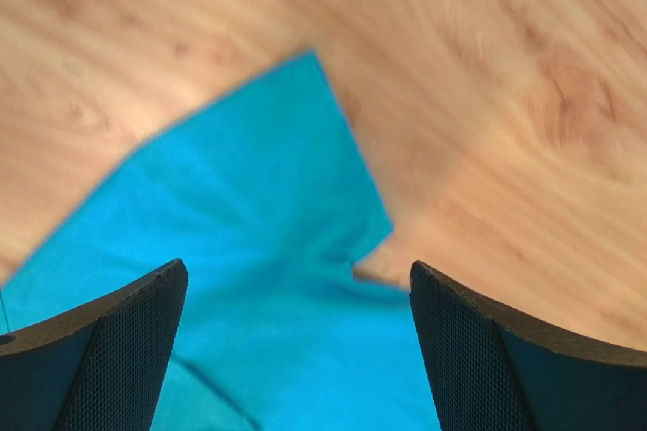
Q: how far are the fingertips from the blue cloth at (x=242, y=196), in millimetres?
Answer: 134 mm
